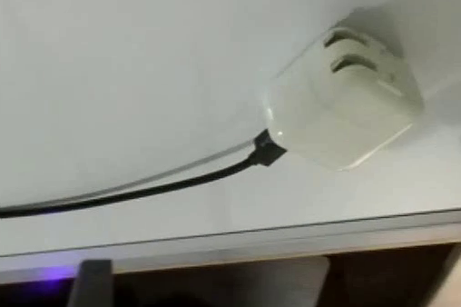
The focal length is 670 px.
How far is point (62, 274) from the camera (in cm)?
37.5
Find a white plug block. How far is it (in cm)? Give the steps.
Location: (342, 101)
Edge pixels: (288, 151), (393, 55)
Apparent size = sqrt((393 - 288)^2 + (151 - 55)^2) = 142 px
True size: about 5.2 cm
Distance = focal length * true size / apparent size = 670 * 5.2 / 142 = 24.5 cm
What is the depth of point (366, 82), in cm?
23.4
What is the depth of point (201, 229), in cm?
35.0
